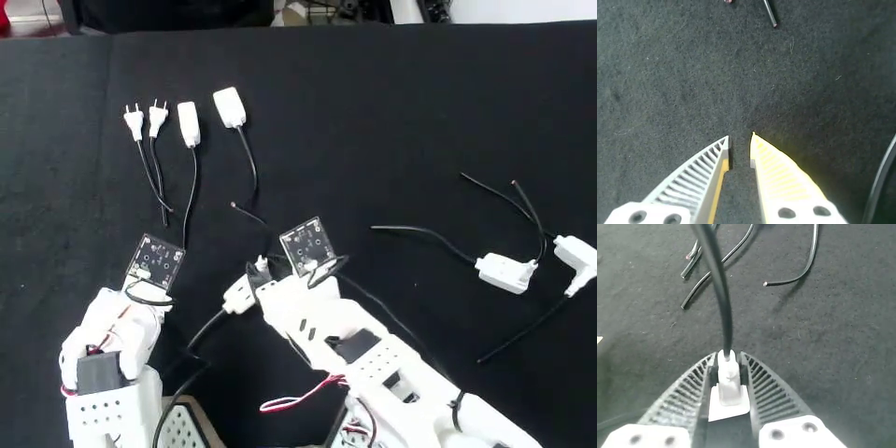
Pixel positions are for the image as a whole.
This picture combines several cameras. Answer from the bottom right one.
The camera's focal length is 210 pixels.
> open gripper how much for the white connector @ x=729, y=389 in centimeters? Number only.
1.2
